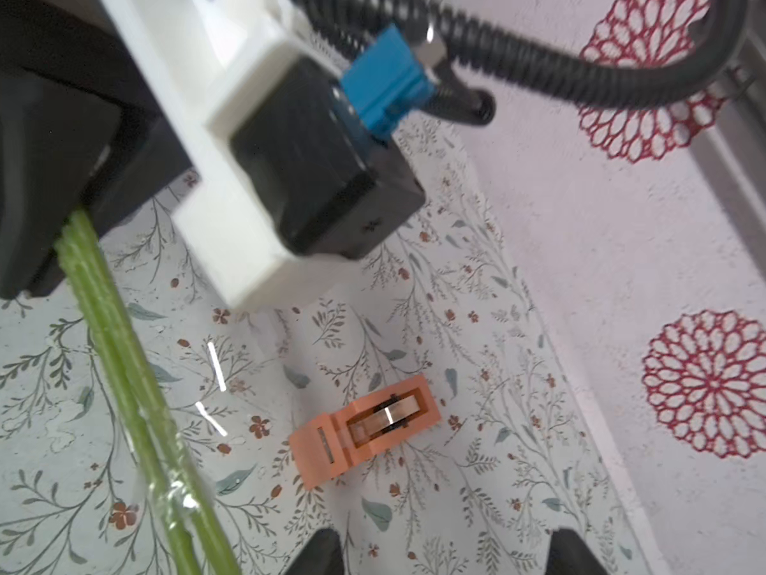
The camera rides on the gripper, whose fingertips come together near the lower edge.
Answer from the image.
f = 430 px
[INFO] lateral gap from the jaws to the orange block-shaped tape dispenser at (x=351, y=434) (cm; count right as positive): -8
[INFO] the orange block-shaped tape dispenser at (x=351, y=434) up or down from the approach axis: down
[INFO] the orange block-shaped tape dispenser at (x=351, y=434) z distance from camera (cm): 35
